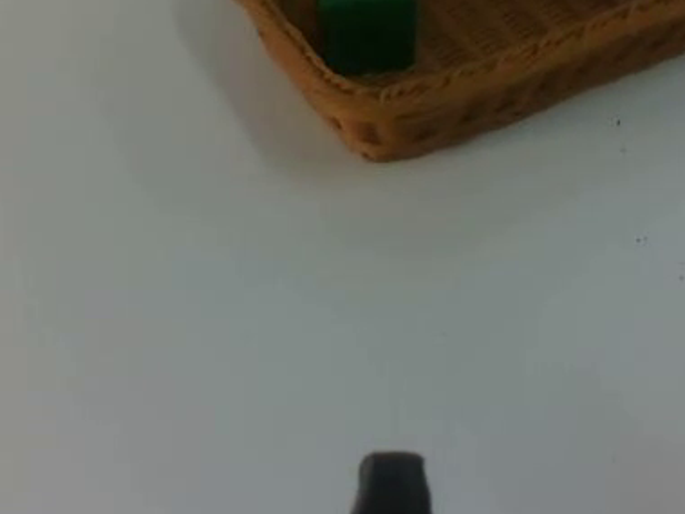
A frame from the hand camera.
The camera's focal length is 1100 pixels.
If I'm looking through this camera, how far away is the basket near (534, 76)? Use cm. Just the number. 55.0
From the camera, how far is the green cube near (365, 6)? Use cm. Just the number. 56.4
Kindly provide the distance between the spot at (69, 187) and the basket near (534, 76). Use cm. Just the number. 24.2
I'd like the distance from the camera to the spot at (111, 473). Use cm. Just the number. 46.0
